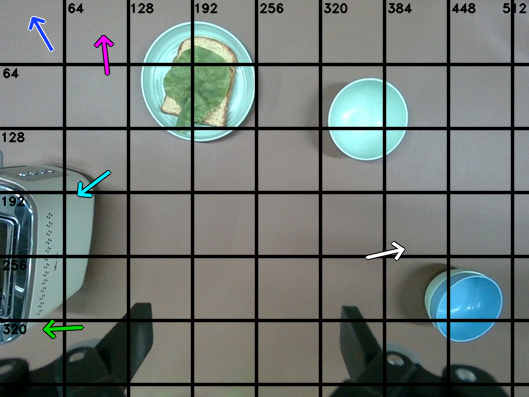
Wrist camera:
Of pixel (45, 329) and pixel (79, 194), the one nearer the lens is pixel (79, 194).
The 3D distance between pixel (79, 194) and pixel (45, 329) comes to 0.326 metres.
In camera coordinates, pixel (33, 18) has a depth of 0.556 metres.
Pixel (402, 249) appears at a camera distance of 0.632 metres.
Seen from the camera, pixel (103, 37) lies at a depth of 0.562 metres.
